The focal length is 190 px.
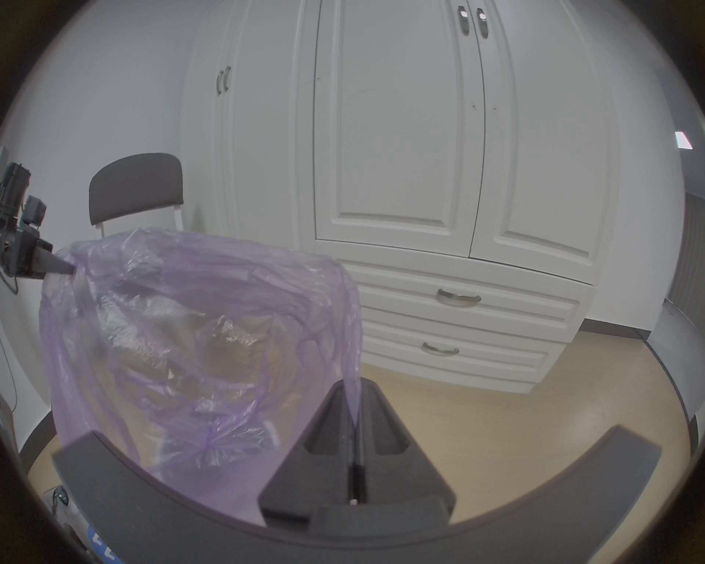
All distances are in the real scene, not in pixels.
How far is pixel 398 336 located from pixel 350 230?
13.40 inches

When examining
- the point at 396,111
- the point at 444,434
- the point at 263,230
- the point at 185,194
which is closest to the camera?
the point at 396,111

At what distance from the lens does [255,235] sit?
60.4cm

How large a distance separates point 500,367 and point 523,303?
235mm

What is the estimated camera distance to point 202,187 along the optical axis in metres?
0.619

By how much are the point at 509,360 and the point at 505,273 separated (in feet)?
0.958

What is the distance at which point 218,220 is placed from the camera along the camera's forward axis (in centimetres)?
65.1

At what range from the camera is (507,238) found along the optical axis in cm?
34.7

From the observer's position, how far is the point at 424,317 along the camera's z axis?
492 millimetres

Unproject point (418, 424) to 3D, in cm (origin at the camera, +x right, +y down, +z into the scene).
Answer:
(19.0, 40.9, 45.5)

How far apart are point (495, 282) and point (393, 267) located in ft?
0.838

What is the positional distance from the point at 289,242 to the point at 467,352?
0.634 m

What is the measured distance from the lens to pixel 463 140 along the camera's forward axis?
0.303m

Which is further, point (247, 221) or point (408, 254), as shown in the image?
point (247, 221)

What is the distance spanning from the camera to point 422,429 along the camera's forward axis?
44.0 centimetres

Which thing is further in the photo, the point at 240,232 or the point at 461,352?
the point at 240,232

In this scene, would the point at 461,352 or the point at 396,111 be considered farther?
the point at 461,352

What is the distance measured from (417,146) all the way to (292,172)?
328mm

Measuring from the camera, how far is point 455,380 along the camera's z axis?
1.833 ft

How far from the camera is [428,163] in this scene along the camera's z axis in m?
0.351

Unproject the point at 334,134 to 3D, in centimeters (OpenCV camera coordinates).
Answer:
(-4.3, -35.8, 38.8)

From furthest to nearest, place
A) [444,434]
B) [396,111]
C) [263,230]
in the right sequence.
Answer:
1. [263,230]
2. [444,434]
3. [396,111]

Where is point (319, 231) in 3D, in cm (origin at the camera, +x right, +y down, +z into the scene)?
(-9.1, -14.3, 51.0)
